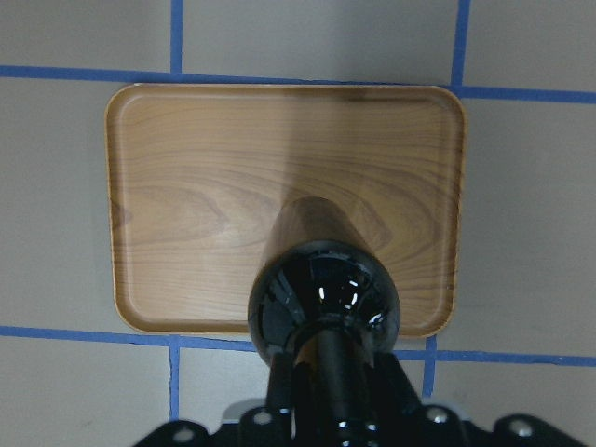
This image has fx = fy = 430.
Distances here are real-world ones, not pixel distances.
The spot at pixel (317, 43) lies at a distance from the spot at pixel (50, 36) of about 23 cm.
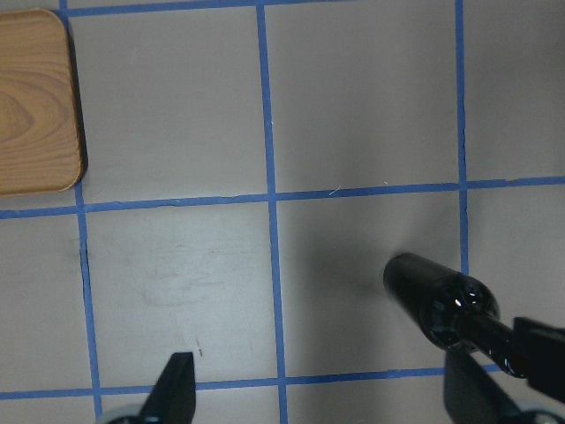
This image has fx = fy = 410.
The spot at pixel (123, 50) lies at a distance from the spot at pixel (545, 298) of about 62 cm.
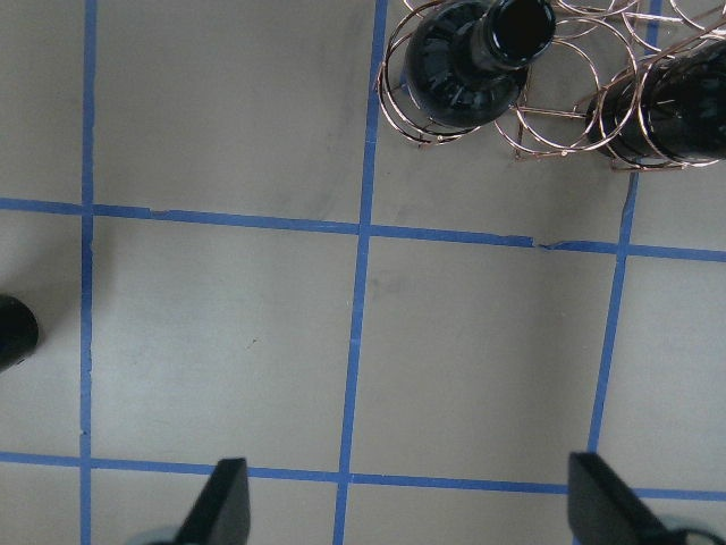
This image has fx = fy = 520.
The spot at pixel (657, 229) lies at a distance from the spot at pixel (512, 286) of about 14 cm.
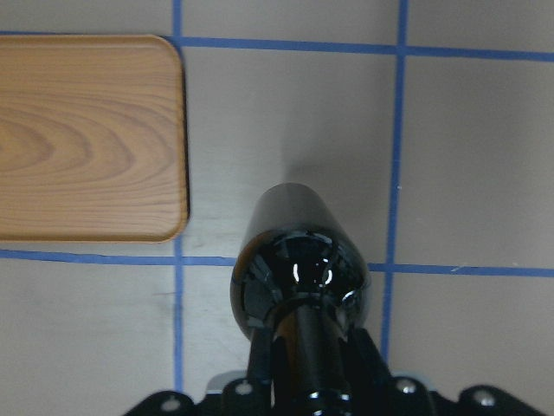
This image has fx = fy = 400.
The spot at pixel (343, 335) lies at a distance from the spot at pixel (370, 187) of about 31 cm.
